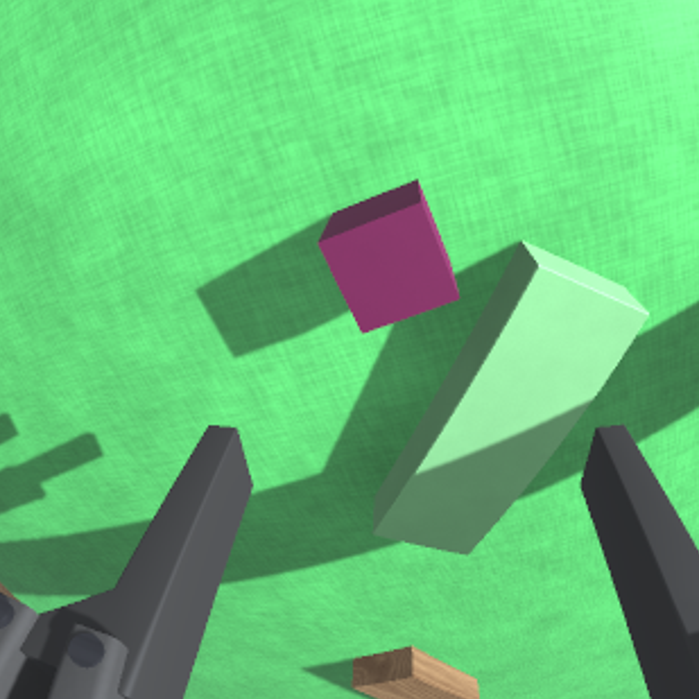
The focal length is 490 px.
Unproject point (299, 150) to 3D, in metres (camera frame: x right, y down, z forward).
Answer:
(-0.019, -0.070, 0.162)

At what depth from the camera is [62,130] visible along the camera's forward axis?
16.6 centimetres

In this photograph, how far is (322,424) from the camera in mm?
226

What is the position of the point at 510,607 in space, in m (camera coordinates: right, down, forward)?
(0.106, 0.192, 0.309)

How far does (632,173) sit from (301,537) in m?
0.25

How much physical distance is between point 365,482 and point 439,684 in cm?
24.5

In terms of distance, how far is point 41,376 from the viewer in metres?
0.24

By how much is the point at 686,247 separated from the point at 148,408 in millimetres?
260

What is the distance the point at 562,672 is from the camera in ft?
1.28

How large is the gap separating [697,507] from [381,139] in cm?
29.4

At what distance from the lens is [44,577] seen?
37.9cm

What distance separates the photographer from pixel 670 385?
0.660ft

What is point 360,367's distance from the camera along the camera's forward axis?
0.21 m

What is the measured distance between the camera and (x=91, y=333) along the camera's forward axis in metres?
0.22
